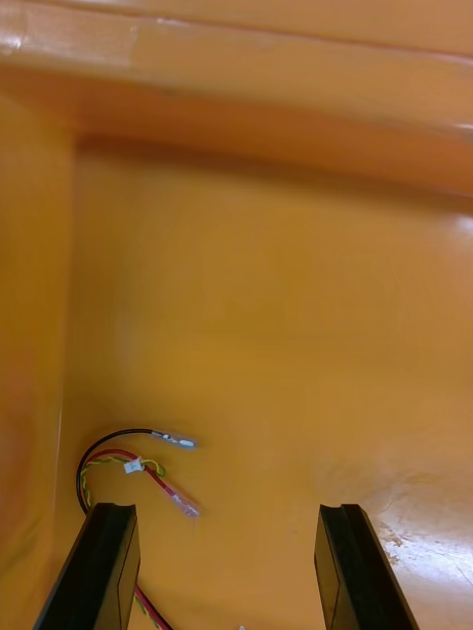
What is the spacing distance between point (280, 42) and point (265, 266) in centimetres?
8.7

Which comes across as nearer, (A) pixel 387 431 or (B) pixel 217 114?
(B) pixel 217 114

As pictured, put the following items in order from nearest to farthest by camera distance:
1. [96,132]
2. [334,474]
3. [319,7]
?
[319,7] < [96,132] < [334,474]

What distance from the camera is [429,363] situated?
6.72 inches

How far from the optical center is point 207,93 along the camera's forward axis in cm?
10.3

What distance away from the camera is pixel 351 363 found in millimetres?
175

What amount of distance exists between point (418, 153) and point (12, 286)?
147mm

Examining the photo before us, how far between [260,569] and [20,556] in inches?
4.74

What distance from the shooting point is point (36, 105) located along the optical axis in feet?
0.45

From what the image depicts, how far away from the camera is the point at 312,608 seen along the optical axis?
8.05 inches

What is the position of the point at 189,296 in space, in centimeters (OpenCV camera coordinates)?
(-2.1, -0.8, 17.8)

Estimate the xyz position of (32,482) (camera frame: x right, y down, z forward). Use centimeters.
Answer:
(-10.0, 8.2, 19.4)

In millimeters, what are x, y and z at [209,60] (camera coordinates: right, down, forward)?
(-7, -63, 99)

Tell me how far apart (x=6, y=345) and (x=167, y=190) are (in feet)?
0.29

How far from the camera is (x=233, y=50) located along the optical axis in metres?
0.10

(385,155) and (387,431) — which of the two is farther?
(387,431)

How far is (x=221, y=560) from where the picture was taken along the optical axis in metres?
0.20

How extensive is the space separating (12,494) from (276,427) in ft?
0.41

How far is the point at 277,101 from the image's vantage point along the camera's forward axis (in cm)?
10.1

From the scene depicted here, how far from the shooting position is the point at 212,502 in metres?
0.20

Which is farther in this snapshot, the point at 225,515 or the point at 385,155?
the point at 225,515

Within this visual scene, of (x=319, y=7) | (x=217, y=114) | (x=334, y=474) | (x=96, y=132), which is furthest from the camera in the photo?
(x=334, y=474)

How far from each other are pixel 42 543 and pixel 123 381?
10.4 centimetres
